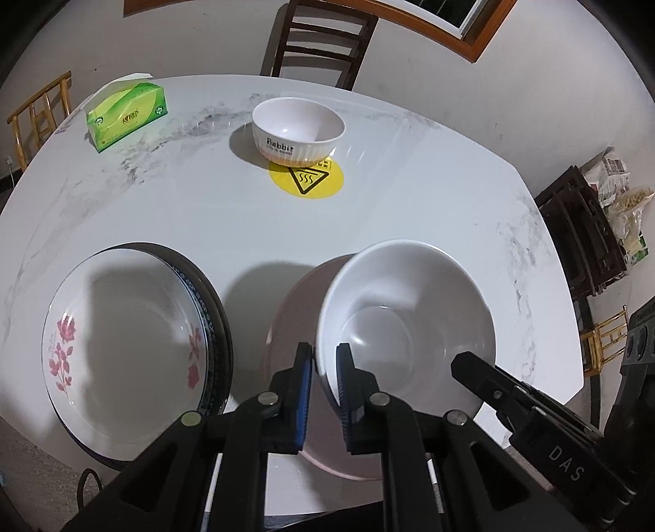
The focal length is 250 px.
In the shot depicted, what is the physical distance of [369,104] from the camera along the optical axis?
44.0cm

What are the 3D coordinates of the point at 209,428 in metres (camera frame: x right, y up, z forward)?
(-0.037, -0.047, 0.066)

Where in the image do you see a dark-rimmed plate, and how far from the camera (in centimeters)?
(217, 302), 18.8 centimeters

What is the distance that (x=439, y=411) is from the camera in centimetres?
13.6

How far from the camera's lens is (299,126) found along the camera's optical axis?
30.5 cm

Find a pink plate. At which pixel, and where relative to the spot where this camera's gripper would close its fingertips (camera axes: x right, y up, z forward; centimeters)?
[294,311], offset (-1.5, 1.9, 1.0)

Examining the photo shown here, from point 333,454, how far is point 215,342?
0.112 meters

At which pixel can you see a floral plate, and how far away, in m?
(126, 327), 0.169 m

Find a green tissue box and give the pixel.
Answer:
(126, 114)

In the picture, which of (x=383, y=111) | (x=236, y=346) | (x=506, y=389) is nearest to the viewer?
(x=506, y=389)

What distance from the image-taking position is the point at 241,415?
2.69 inches

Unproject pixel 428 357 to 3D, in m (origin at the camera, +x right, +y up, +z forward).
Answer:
(0.076, -0.053, 0.163)

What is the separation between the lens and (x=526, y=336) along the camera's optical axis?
0.303 metres

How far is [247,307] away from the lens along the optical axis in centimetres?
21.7

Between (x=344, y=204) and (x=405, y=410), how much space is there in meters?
0.261

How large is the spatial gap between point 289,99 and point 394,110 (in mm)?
323

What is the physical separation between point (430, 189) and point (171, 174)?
37.9 centimetres

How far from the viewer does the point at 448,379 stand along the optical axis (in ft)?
0.483

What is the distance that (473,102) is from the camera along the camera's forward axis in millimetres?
872

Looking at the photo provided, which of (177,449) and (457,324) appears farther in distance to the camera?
(457,324)

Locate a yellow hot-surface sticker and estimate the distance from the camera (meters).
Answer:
(307, 179), 0.295 meters

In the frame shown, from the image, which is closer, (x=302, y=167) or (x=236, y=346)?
(x=236, y=346)

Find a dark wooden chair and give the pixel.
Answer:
(323, 41)
